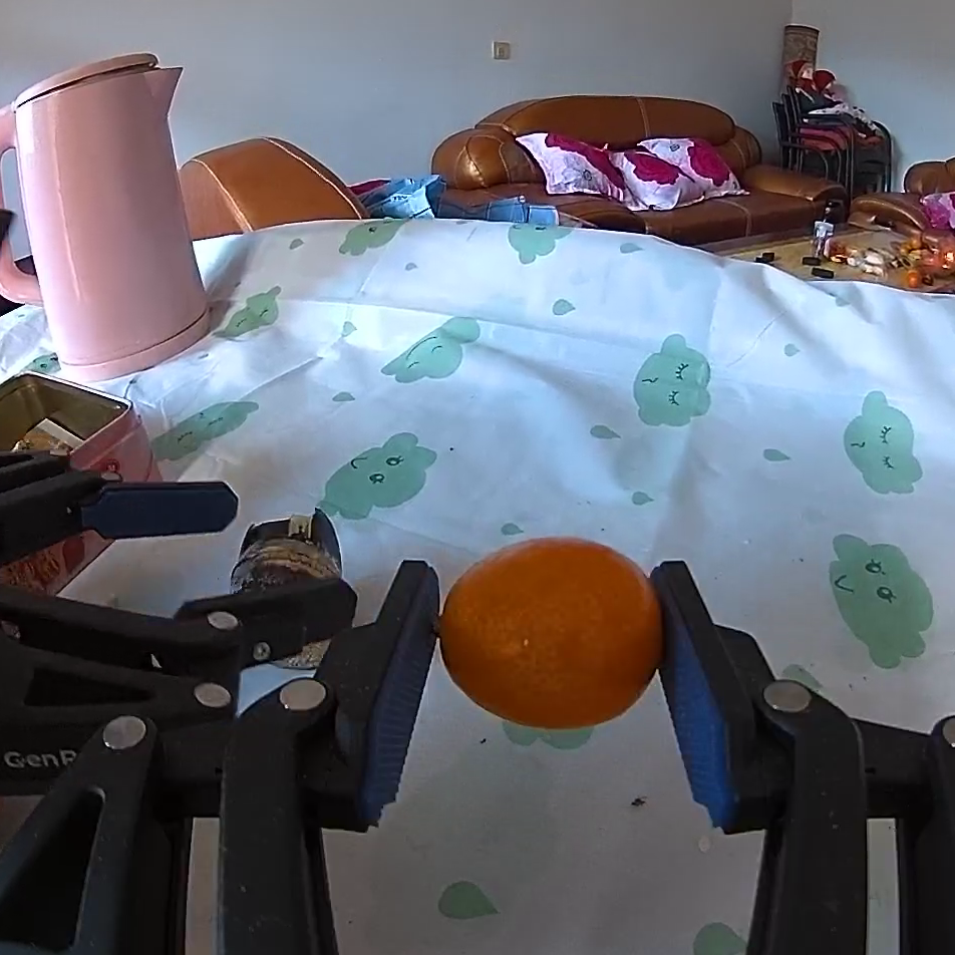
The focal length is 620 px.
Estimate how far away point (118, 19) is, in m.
1.567
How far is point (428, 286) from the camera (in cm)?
40.9
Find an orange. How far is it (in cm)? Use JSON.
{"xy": [551, 626], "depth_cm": 9.4}
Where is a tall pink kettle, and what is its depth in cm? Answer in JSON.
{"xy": [116, 281], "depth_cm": 35.6}
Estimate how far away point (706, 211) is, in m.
2.543
